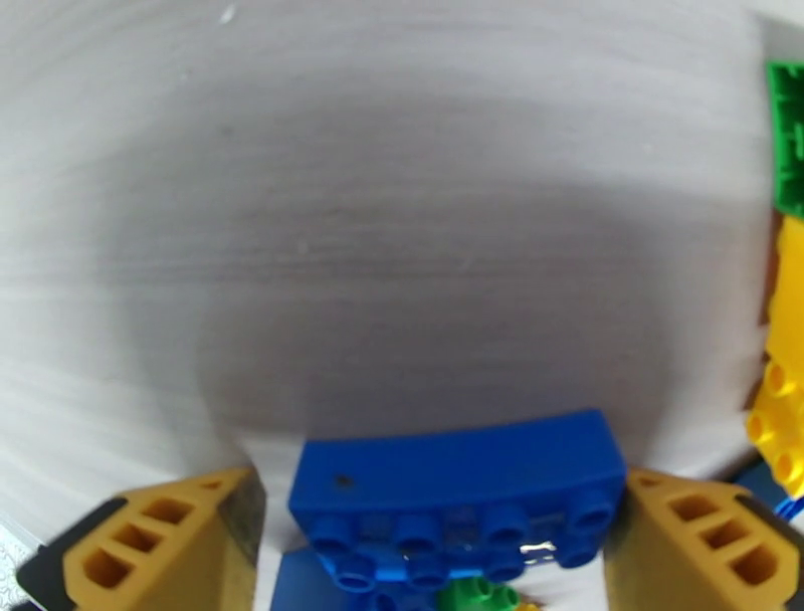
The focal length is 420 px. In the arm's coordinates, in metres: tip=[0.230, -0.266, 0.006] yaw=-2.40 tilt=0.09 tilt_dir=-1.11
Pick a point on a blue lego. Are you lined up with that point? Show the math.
Blue lego: pixel (456, 493)
Where the gripper would land: (430, 499)
Error right in the picture ≈ 0.003 m
Error up in the picture ≈ 0.022 m
Picture right, in the arm's axes = (cos(yaw), sin(yaw)) = (cos(-2.40), sin(-2.40)) = (-0.737, -0.675)
Picture up, in the arm's axes = (-sin(yaw), cos(yaw)) = (0.675, -0.737)
Move = error right × picture right + error up × picture up = 0.003 × (-0.737, -0.675) + 0.022 × (0.675, -0.737) = (0.013, -0.018) m
New position = tip + move = (0.230, -0.266) + (0.013, -0.018) = (0.243, -0.284) m
Length of the move = √(0.013² + (-0.018)²) = 0.022 m
Lined up (within 0.02 m)? 0.022 ≥ 0.02, so no
